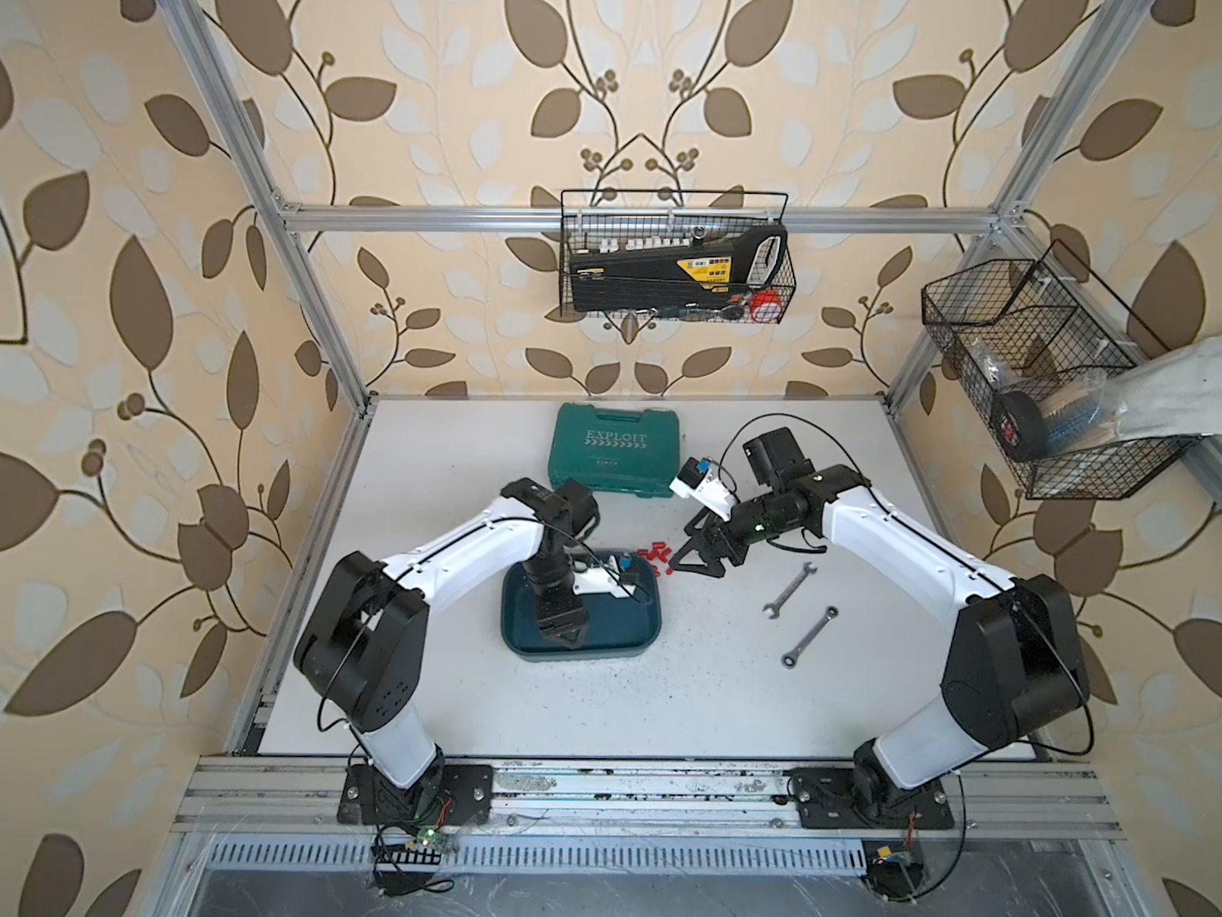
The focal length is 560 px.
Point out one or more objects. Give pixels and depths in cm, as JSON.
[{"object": "red white tape roll", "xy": [766, 304], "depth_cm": 87.5}]
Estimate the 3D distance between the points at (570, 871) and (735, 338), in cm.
93.5
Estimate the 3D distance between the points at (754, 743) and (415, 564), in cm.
58.6
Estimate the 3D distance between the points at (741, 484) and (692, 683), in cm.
32.9
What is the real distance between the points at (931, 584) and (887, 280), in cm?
73.7
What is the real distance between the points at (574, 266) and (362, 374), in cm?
62.5
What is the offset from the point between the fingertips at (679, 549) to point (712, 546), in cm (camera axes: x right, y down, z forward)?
3.0, -1.8, -8.9
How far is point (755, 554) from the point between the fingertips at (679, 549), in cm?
11.7
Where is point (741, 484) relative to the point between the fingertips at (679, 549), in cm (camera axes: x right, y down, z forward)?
7.1, -10.0, -8.2
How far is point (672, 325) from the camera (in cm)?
112.6
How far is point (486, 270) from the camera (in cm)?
102.2
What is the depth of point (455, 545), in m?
0.540
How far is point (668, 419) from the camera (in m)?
1.142
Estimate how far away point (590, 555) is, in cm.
75.5
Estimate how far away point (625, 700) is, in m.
0.841
